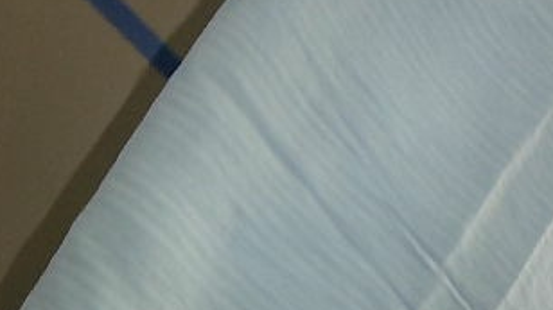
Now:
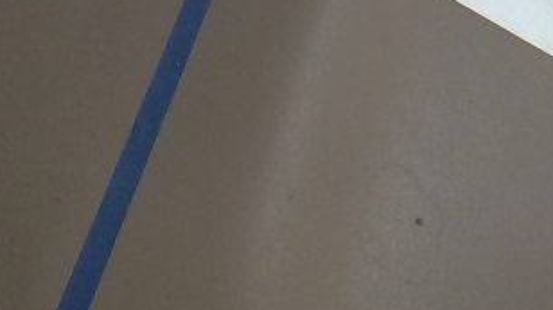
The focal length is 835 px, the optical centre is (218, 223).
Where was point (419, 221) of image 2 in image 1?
out of view
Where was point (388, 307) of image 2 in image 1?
out of view
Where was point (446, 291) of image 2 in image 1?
out of view
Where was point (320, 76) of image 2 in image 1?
out of view
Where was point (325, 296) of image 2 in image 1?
out of view
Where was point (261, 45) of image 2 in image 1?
out of view
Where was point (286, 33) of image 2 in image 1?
out of view
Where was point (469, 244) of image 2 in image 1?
out of view
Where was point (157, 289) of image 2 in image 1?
out of view
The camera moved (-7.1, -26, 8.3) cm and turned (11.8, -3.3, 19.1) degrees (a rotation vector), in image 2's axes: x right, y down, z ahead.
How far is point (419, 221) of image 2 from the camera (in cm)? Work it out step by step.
In image 1: out of view, so can't triangulate
Estimated depth ≈ 34.9 cm
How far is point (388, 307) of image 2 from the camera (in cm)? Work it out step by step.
In image 1: out of view, so can't triangulate
Estimated depth ≈ 33.2 cm
